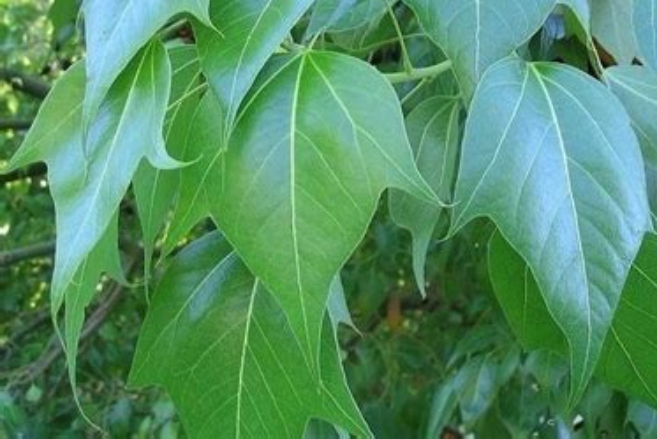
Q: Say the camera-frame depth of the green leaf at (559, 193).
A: The green leaf at (559, 193) sits about 77.6 centimetres away.
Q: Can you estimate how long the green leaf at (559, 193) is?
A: Estimated 12.0 centimetres.
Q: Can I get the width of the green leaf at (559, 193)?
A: About 7.1 centimetres, judging by the image.
